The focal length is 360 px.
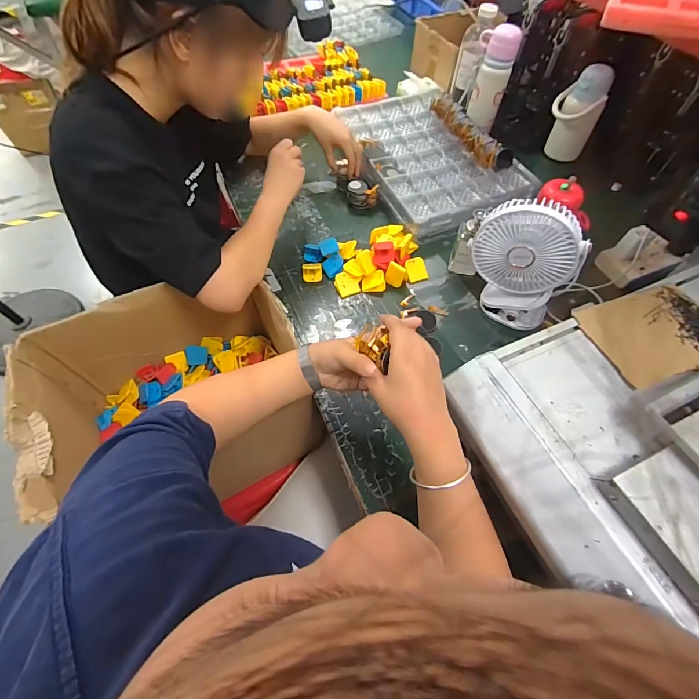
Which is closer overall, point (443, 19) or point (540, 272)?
point (540, 272)

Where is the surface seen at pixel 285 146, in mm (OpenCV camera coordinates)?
(-115, -364, 653)

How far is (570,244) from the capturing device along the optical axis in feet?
1.68

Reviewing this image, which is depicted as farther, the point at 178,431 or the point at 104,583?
the point at 178,431

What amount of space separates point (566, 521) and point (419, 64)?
120.4 centimetres

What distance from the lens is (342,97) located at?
3.215ft

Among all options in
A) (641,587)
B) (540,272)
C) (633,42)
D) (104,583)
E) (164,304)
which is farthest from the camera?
(633,42)

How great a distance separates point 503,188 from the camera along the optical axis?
767 mm

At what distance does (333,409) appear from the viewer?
54.1 cm

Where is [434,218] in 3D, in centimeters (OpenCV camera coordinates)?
(16.5, -25.5, 70.5)

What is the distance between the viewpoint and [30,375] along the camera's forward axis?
52.9cm

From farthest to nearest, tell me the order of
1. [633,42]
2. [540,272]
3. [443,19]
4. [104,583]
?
[443,19] → [633,42] → [540,272] → [104,583]

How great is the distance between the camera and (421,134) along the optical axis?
0.89 m

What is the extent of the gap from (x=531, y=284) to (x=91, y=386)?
2.612 feet

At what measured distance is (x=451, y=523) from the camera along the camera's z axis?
1.140ft

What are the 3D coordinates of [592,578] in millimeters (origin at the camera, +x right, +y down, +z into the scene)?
(214, 202, 320)

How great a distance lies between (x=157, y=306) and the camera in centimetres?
64.0

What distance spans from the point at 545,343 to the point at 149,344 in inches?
26.47

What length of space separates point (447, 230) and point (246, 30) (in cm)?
46.3

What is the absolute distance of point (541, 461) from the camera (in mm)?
363

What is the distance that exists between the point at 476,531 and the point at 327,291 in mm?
462

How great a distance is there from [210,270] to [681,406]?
574mm

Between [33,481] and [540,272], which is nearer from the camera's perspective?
[33,481]
